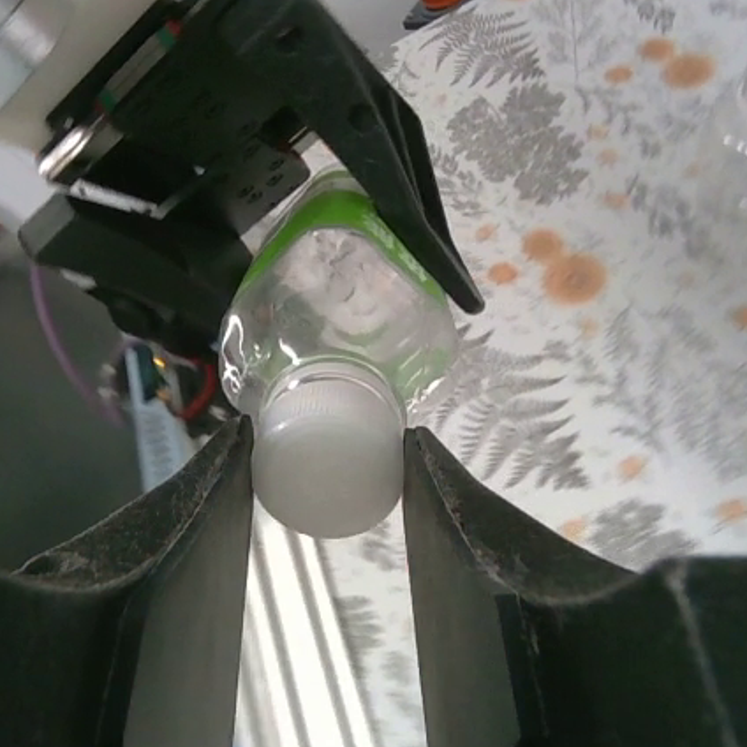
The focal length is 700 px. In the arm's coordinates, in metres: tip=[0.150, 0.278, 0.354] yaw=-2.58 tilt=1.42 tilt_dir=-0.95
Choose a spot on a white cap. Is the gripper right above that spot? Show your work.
White cap: pixel (328, 465)
Where the gripper would land: (330, 436)
Offset right in the picture: about 0.003 m
Offset up in the picture: about -0.009 m
Picture right, in the arm's axes = (cos(yaw), sin(yaw)) = (cos(-2.58), sin(-2.58)) = (-0.846, -0.533)
Picture up, in the arm's axes = (-sin(yaw), cos(yaw)) = (0.533, -0.846)
Move = offset right * picture right + offset up * picture up = 0.003 * (-0.846, -0.533) + (-0.009) * (0.533, -0.846) = (-0.007, 0.006) m
New position = tip + move = (0.150, 0.278) + (-0.007, 0.006) = (0.143, 0.284) m
Length of the move = sqrt((-0.007)^2 + 0.006^2) = 0.009 m
Lined up (within 0.02 m)? 0.009 < 0.02, so yes
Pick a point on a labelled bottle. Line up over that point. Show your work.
Labelled bottle: pixel (340, 340)
Where the gripper would land: (330, 436)
Offset right in the picture: about -0.002 m
Offset up in the picture: about 0.032 m
Picture right, in the arm's axes = (cos(yaw), sin(yaw)) = (cos(-2.58), sin(-2.58)) = (-0.846, -0.533)
Picture up, in the arm's axes = (-sin(yaw), cos(yaw)) = (0.533, -0.846)
Move = offset right * picture right + offset up * picture up = -0.002 * (-0.846, -0.533) + 0.032 * (0.533, -0.846) = (0.019, -0.026) m
New position = tip + move = (0.150, 0.278) + (0.019, -0.026) = (0.169, 0.252) m
Length of the move = sqrt(0.019^2 + (-0.026)^2) = 0.032 m
Lined up already (within 0.02 m)? 0.032 >= 0.02, so no
